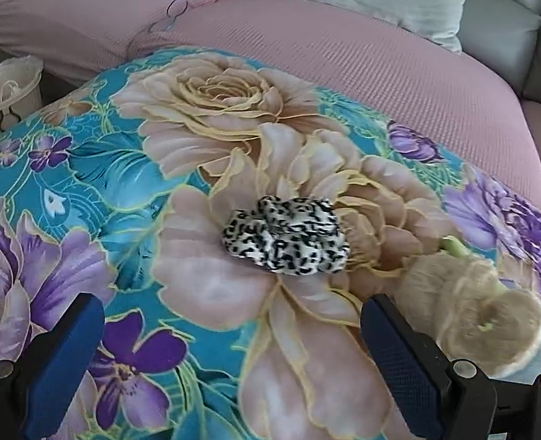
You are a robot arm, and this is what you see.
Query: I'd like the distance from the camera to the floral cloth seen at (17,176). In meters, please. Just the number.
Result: 0.235
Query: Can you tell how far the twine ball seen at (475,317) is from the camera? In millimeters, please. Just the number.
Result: 185
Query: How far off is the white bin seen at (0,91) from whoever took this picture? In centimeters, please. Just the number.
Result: 62.7
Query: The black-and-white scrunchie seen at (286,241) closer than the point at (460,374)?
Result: No.
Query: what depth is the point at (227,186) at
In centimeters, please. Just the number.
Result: 27.0
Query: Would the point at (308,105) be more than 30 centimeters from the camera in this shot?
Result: Yes.
